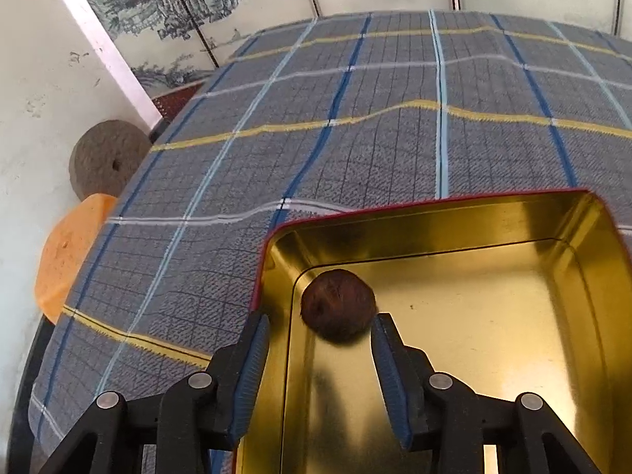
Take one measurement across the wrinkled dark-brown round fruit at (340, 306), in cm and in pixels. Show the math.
Actual size ≈ 3.7 cm
Opposite edges: (315, 333), (364, 281)
Size in pixels = sqrt((364 - 315)^2 + (333 - 281)^2) = 71 px
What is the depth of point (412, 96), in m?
0.263
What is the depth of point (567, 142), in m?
0.189
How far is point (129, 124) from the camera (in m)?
1.277
